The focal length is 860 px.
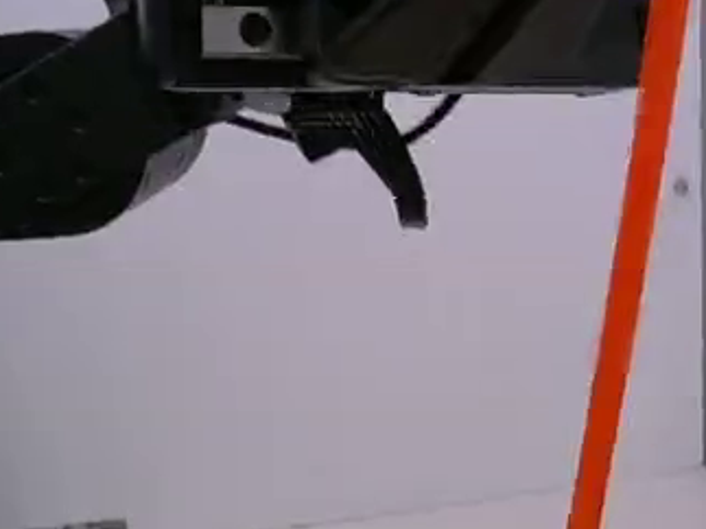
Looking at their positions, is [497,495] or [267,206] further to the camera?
[497,495]

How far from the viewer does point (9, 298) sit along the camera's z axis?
0.818 meters

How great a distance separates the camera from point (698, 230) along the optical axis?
0.842 meters

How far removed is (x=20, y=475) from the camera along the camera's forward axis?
865 mm

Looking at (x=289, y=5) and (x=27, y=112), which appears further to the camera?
(x=27, y=112)

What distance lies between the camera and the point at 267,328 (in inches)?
33.01

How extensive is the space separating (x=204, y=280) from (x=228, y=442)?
172 mm

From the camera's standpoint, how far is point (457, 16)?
135 millimetres

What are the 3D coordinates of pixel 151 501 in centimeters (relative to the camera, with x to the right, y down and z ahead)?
(-21.1, 24.9, 87.6)

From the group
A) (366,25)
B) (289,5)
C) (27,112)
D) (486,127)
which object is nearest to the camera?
(366,25)

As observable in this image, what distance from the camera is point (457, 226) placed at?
82.4cm

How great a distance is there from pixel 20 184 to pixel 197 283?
0.585 metres

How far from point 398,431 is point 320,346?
0.123m

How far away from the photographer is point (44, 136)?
238 mm

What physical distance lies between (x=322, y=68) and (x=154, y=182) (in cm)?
11.1

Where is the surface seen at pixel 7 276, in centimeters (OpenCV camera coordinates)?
(-32.9, 1.2, 81.4)

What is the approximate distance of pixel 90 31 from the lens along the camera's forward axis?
9.09 inches
